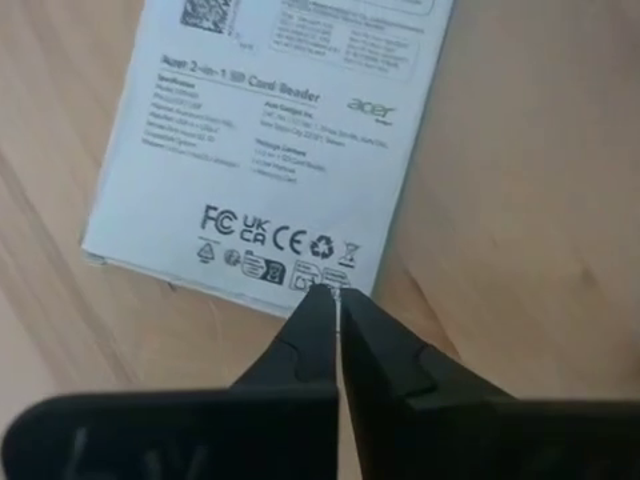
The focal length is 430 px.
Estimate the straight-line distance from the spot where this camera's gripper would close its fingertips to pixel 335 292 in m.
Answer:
0.006

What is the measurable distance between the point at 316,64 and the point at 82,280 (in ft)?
0.317

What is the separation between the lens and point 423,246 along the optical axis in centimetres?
12.8

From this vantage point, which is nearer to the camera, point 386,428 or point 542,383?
point 386,428

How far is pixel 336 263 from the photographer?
115 mm

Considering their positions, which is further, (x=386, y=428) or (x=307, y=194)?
(x=307, y=194)

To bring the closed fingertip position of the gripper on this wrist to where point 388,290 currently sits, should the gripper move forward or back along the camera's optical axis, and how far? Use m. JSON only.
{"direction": "forward", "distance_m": 0.020}

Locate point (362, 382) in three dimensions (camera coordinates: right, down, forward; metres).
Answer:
(0.008, 0.028, 0.085)

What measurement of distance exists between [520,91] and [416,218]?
4.7 centimetres

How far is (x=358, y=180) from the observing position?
11.5cm

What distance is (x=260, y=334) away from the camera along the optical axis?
0.431 feet

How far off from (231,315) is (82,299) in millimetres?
48

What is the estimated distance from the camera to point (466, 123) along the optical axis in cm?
12.7

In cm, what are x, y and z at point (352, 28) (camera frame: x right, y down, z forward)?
(0.9, -5.6, 11.4)

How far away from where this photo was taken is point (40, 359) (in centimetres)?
13.5

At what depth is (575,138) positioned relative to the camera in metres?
0.126

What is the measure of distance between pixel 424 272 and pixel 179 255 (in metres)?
0.070

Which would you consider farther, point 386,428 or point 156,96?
point 156,96

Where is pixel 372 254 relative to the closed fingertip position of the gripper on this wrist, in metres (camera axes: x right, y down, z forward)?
(0.007, -0.014, 0.006)

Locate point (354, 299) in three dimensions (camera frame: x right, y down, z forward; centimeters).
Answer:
(0.7, 1.3, 9.5)

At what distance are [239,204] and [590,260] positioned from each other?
0.101m

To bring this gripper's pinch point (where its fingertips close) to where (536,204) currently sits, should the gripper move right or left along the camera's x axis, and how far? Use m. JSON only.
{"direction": "right", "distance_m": 0.055}

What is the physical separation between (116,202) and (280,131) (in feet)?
0.158

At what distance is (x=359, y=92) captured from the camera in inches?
4.51

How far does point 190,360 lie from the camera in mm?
133
